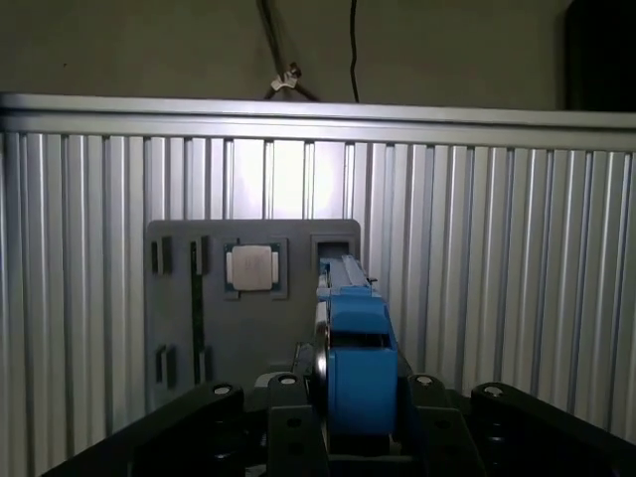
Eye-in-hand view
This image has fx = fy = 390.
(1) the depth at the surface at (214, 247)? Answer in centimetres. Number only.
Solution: 37.5
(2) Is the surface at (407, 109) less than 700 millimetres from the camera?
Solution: Yes
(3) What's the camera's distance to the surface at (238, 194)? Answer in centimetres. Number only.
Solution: 38.3
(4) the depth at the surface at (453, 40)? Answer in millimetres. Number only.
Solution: 1159
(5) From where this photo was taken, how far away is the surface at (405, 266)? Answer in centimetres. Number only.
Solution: 39.3
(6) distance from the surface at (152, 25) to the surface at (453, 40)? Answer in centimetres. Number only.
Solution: 89.1
